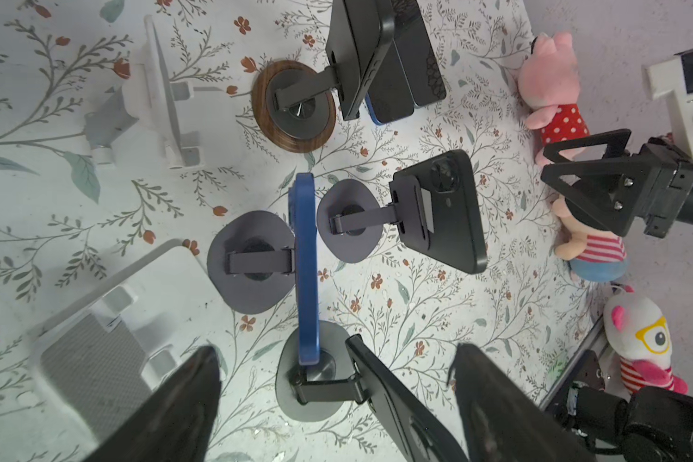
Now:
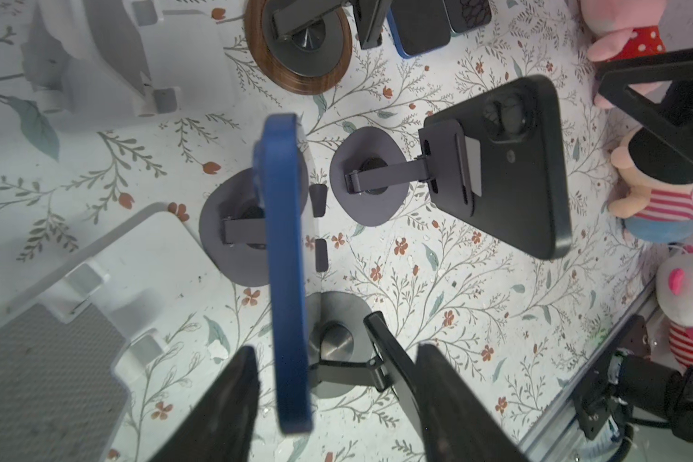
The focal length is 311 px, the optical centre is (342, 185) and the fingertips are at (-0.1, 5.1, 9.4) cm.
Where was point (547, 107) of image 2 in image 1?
[465, 171]
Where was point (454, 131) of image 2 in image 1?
[413, 184]
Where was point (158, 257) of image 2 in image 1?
[173, 285]
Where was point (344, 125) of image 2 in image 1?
[329, 177]
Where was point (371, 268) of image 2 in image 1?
[351, 300]
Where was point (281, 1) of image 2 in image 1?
[281, 82]
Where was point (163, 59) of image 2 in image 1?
[191, 125]
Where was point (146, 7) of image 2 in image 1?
[182, 86]
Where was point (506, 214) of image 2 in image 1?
[447, 244]
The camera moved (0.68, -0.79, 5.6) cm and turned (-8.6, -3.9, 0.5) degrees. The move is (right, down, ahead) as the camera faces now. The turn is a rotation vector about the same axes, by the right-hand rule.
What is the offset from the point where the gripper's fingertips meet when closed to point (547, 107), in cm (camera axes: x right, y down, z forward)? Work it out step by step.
In image 1: (465, 171)
Lens distortion: small
With the camera's turn undone = (465, 171) rotated by (8.6, 3.9, -0.5) degrees = (493, 121)
Shift in x = 493 - 547 = -54 px
Pixels from centre = 493 - 342 = 151 px
Depth = (focal length * move right - pixels from centre * move ahead) / shift = (311 * 0.68 - 151 * 5.6) / (-54) = (211.48 - 845.6) / (-54) = -634.12 / (-54) = 11.7 cm
Right of the camera ~ 7.7 cm
Down from the camera ~ -2.8 cm
From the fingertips = (right, down, depth) - fingertips = (7.7, -2.8, 11.7) - (-0.1, 5.1, 9.4) = (7.8, -7.9, 2.3) cm
Between the fingers? no
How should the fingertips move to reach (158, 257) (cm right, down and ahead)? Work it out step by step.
In image 1: (173, 285)
Lens distortion: small
With the camera's turn undone = (173, 285) rotated by (8.6, 3.9, -0.5) degrees = (205, 234)
Shift in x = 205 - 158 = 47 px
Pixels from centre = 205 - 342 = -137 px
Depth = (focal length * move right - pixels from centre * move ahead) / shift = (311 * 0.68 - (-137) * 5.6) / 47 = (211.48 - (-767.2)) / 47 = 978.68 / 47 = 20.8 cm
Right of the camera ~ -12.2 cm
Down from the camera ~ 4.5 cm
From the fingertips = (right, down, depth) - fingertips = (-12.2, 4.5, 20.8) - (-0.1, 5.1, 9.4) = (-12.1, -0.6, 11.4) cm
Between the fingers? no
